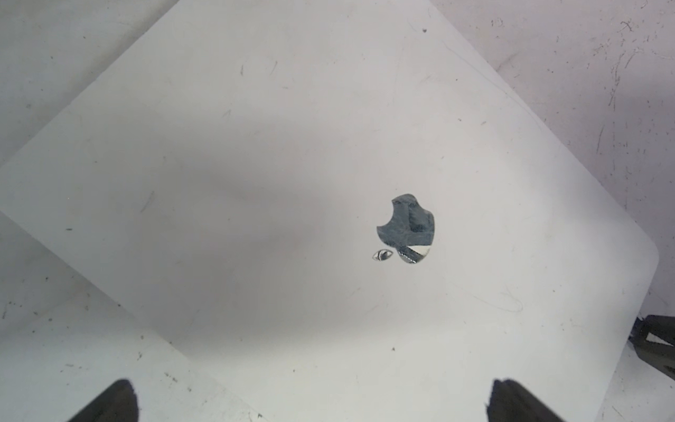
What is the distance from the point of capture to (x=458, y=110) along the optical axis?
20.2 cm

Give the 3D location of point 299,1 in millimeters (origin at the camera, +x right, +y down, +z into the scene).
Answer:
(-21, -103, 182)

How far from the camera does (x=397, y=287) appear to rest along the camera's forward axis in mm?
180

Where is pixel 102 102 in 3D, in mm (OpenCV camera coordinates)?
(-104, -45, 150)

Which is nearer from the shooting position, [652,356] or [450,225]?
[450,225]

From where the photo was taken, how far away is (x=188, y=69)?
0.16 metres

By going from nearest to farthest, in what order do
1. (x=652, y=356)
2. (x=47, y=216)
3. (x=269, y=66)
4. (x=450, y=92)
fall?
(x=47, y=216), (x=269, y=66), (x=450, y=92), (x=652, y=356)

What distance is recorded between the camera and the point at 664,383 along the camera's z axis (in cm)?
25.1

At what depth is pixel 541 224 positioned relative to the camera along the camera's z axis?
0.21 meters

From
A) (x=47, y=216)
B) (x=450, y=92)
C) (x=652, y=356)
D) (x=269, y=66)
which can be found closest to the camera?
(x=47, y=216)

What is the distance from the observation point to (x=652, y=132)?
0.890 feet

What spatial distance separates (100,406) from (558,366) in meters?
0.22

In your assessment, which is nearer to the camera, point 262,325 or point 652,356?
point 262,325

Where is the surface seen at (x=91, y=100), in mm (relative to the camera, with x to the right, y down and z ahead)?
(-108, -46, 149)

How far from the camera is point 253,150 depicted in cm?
16.5

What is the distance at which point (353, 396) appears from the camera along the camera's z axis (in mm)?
169

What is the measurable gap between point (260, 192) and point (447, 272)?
10.4 centimetres

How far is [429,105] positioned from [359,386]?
13.9 cm

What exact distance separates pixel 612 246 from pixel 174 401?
0.26 m

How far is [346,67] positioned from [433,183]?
2.87 inches

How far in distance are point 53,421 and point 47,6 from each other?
16.7cm

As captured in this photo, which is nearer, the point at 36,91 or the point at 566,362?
the point at 36,91

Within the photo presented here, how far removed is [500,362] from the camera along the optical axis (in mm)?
195
